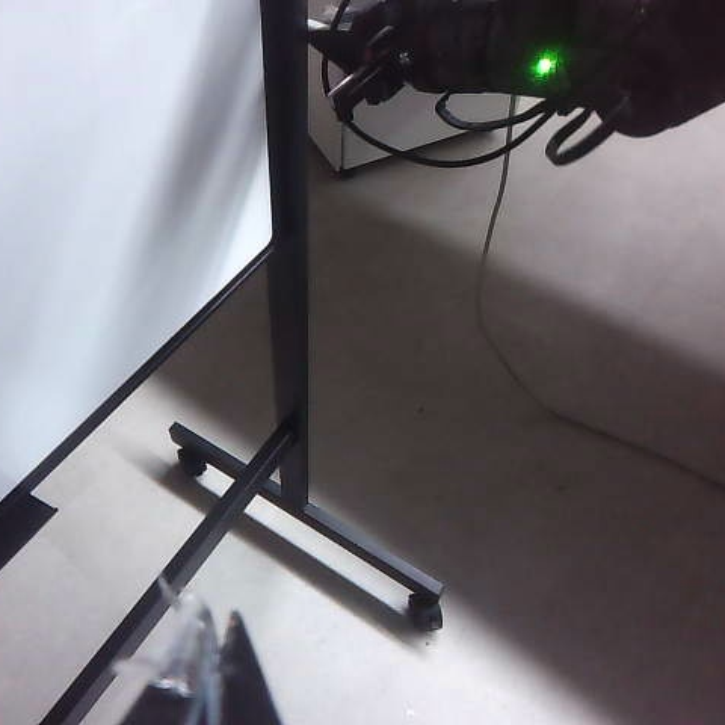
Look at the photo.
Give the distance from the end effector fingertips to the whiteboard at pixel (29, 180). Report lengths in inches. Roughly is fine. 13 in.
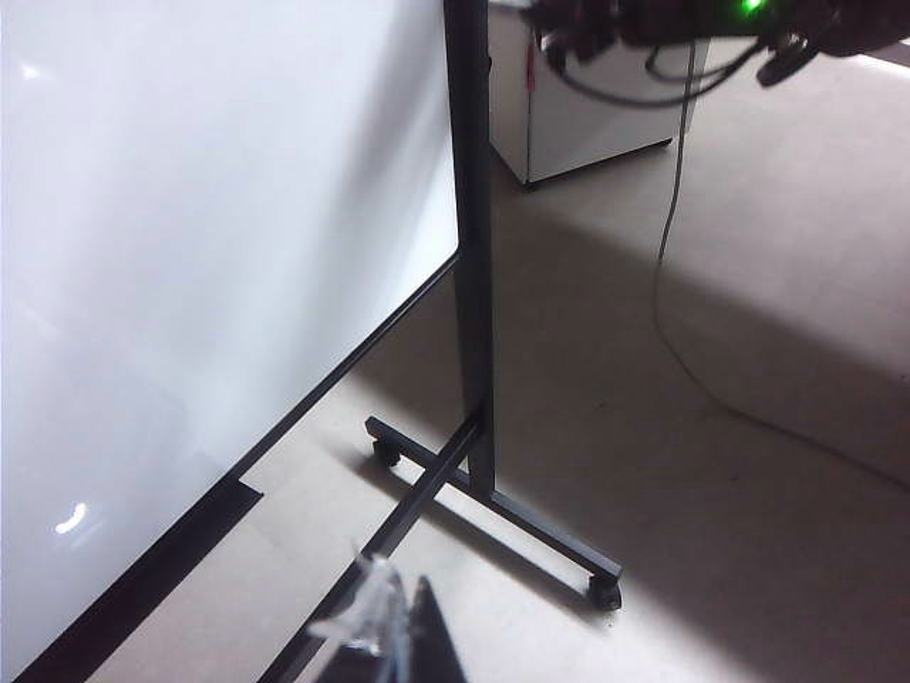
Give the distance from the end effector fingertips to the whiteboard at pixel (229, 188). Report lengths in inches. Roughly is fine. 14 in.
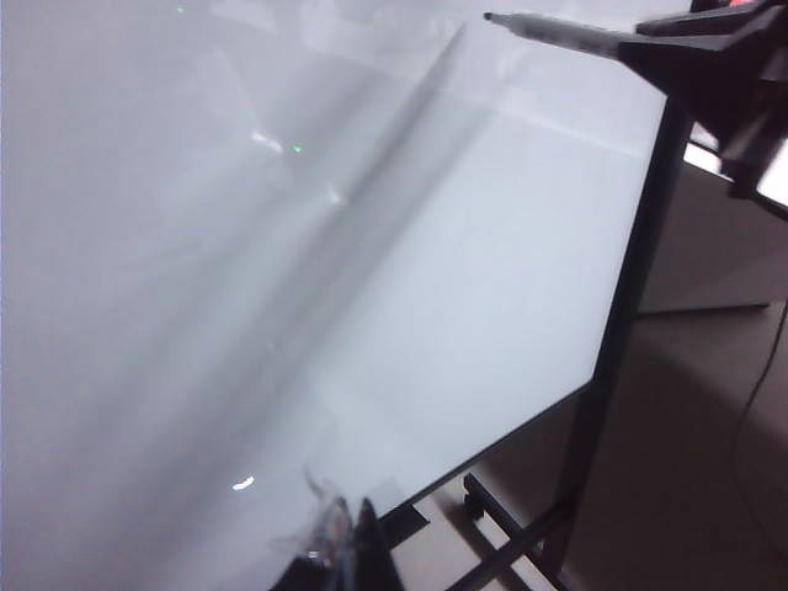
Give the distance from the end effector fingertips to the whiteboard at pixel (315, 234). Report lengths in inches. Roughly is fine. 12 in.
